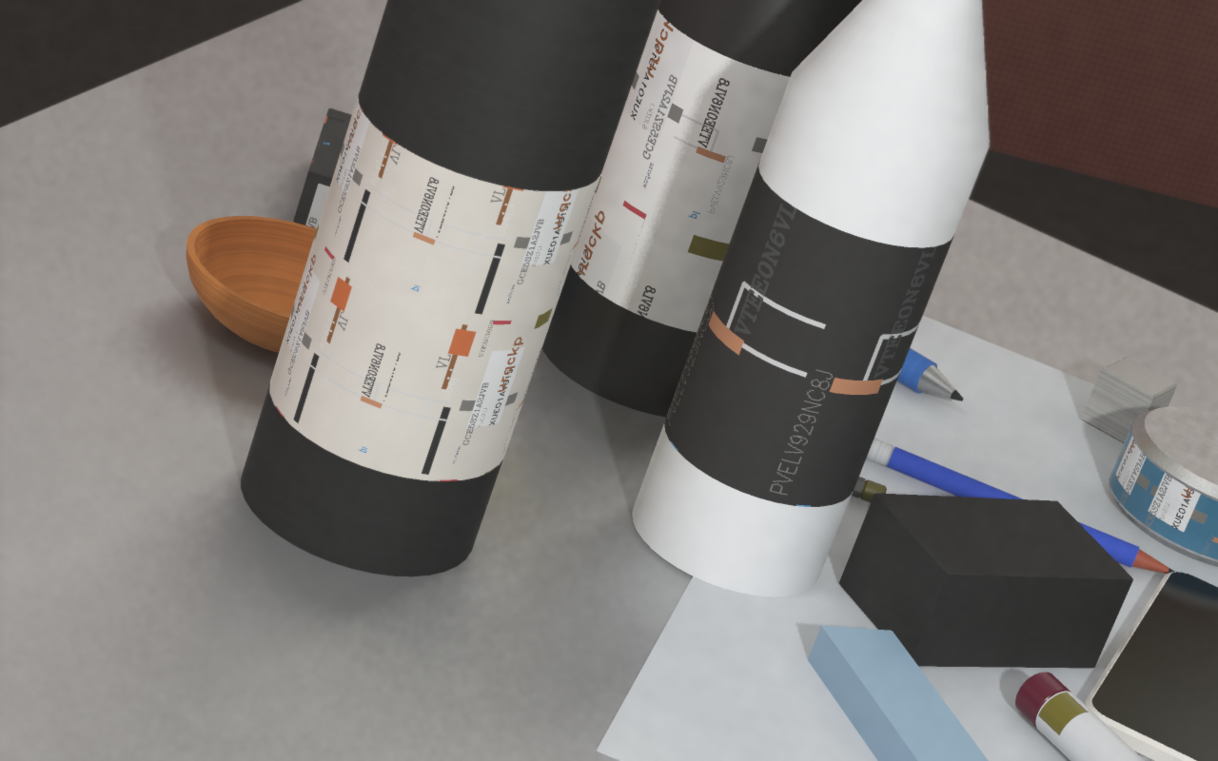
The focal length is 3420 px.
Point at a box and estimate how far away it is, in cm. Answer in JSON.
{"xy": [985, 581], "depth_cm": 126.2}
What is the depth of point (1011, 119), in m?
4.64
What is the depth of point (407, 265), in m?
1.16
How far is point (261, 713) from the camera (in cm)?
110.2
